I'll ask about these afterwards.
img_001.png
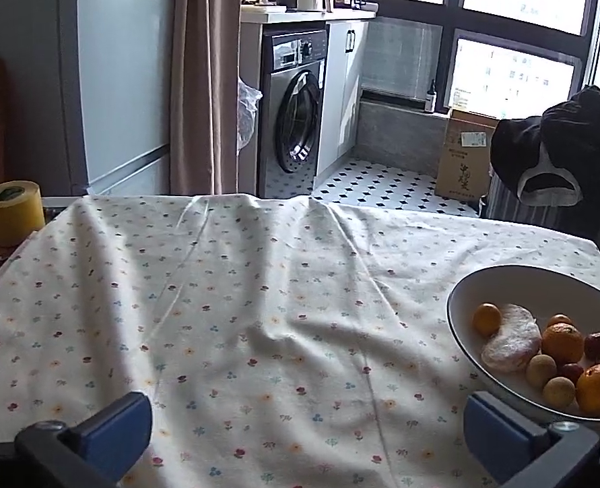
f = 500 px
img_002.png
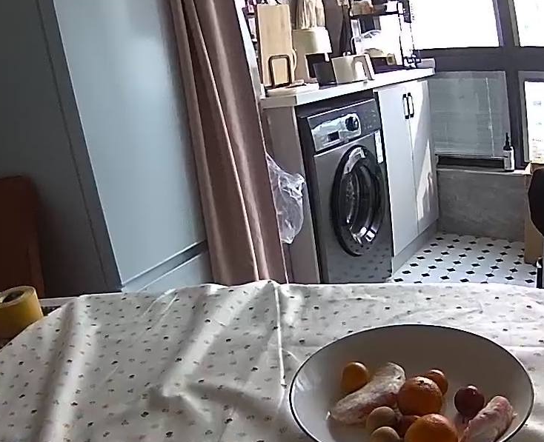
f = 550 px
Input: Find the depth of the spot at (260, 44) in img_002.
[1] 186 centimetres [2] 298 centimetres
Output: 1
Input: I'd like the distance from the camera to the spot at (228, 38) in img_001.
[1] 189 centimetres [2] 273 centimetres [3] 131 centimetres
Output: 3
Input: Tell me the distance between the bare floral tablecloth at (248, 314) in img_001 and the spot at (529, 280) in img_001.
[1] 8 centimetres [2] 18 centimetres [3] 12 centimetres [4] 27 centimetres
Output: 4
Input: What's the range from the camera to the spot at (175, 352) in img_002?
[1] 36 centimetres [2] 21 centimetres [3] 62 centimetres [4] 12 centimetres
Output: 3
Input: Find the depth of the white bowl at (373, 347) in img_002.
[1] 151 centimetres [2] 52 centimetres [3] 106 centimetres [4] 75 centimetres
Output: 2
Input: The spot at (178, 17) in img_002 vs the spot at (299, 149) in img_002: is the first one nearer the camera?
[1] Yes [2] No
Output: 1
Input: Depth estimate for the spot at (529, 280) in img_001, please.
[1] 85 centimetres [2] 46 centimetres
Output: 2
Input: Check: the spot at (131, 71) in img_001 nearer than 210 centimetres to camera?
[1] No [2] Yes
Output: 2
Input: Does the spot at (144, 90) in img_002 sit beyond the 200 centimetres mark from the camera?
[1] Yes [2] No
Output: 2
